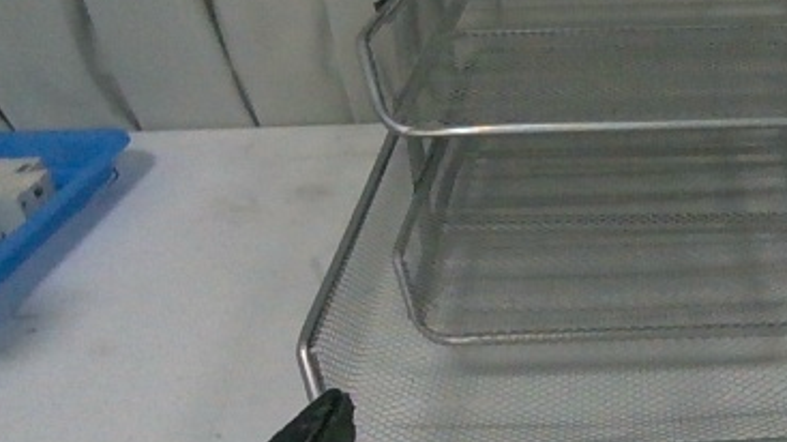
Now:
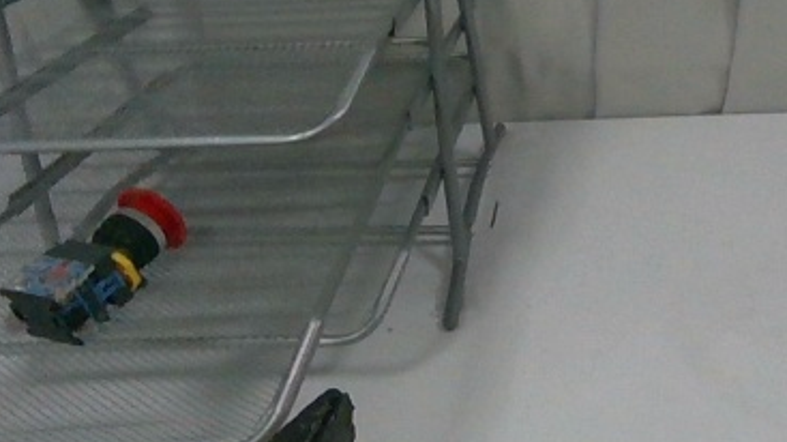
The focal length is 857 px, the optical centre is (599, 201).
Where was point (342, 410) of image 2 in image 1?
on the gripper
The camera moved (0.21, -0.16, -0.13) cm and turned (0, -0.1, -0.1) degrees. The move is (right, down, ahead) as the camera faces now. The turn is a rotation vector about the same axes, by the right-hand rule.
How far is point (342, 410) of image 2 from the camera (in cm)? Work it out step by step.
In image 1: it moves with the camera, so can't triangulate
Depth by eye ≈ 9.6 cm
